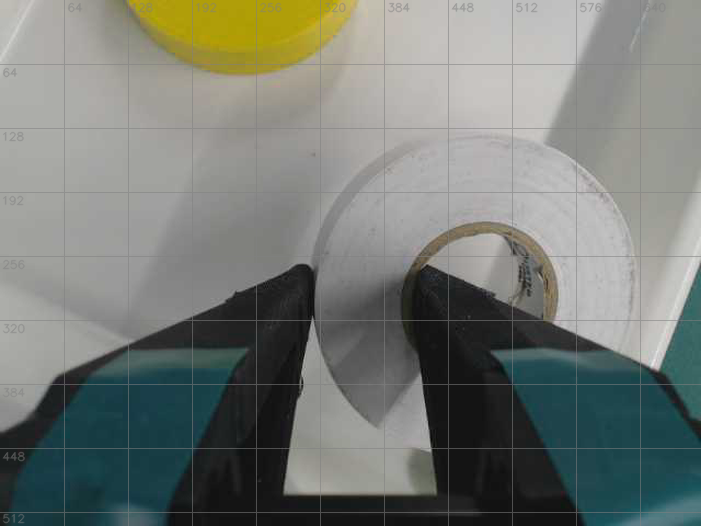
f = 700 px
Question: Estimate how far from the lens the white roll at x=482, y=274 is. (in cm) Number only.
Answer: 20

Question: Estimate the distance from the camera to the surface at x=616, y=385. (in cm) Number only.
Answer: 8

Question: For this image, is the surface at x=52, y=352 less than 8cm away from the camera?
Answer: nope

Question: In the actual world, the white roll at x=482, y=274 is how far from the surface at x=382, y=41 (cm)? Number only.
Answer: 8

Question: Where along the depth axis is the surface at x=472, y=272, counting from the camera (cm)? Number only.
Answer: 20

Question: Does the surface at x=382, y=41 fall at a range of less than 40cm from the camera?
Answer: yep

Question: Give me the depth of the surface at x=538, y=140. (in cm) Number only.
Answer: 21

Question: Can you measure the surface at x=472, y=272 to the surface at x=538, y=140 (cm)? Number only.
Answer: 5

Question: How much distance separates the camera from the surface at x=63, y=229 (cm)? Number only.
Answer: 20

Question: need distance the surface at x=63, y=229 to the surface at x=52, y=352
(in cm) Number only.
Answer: 3

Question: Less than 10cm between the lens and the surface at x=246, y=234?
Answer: nope

